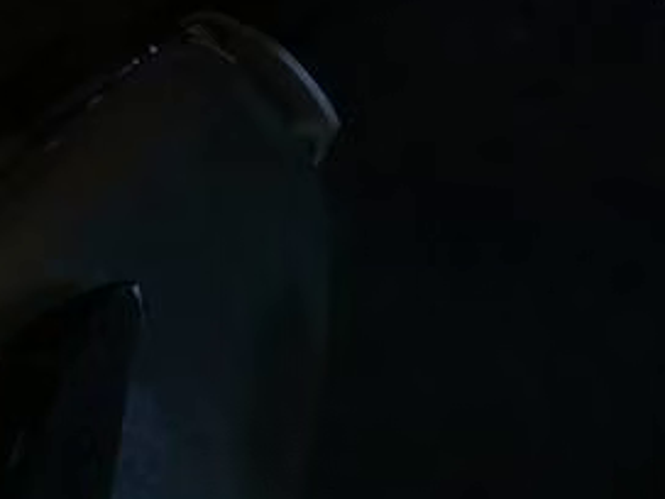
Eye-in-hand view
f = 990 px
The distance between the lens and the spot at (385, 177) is 0.639 metres.
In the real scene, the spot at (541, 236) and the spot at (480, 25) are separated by 0.147 metres, point to point.
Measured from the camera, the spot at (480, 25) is 0.618 metres away.
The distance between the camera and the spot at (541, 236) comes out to 0.660 metres.
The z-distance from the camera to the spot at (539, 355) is 0.681 metres.
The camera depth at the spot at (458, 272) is 0.660 metres.
